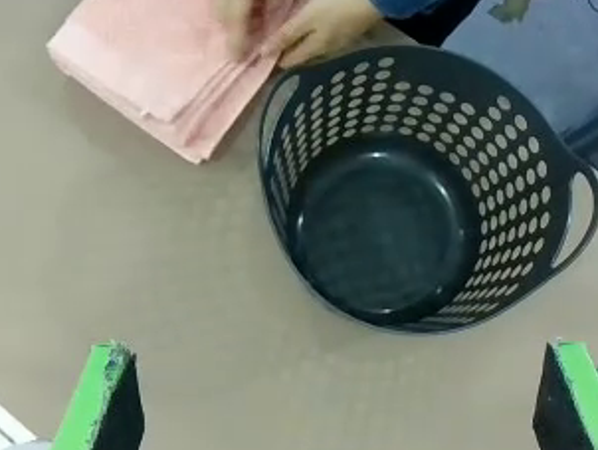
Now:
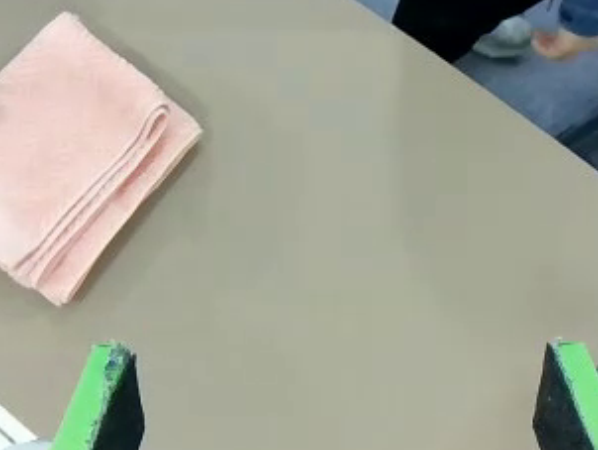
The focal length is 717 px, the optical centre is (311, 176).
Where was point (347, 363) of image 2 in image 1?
[348, 363]
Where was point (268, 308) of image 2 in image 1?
[268, 308]
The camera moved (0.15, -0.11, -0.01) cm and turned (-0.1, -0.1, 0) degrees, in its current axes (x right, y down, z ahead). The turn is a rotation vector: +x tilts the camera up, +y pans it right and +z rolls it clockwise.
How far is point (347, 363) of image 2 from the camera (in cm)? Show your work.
Same point in image 1: (348, 363)
Lens distortion: small
With the camera's turn undone = (348, 363) rotated by (0.1, 0.1, 0) degrees = (349, 362)
Parallax in x = 349 - 347 = 2 px, too small to triangulate
Estimated depth ≈ 71.1 cm
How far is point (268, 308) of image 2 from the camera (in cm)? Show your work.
Same point in image 1: (268, 308)
Lens distortion: small
With the camera's turn undone = (268, 308) rotated by (0.1, 0.1, 0) degrees = (269, 307)
Parallax in x = 269 - 268 = 1 px, too small to triangulate
Estimated depth ≈ 72.1 cm
